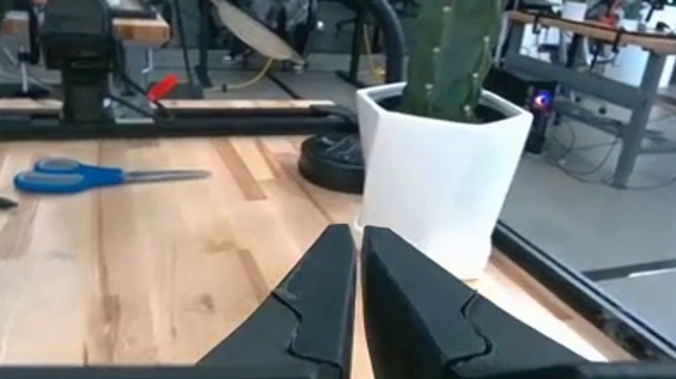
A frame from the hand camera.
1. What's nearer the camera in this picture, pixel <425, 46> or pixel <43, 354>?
pixel <43, 354>
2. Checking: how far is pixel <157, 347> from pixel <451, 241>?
23.6 centimetres
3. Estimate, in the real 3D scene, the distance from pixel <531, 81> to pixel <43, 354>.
346.4 centimetres
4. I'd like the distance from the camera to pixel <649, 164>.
323.2 centimetres
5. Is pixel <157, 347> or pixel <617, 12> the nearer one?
pixel <157, 347>
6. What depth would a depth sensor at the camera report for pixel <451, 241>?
45.4 centimetres
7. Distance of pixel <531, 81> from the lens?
342.3 centimetres
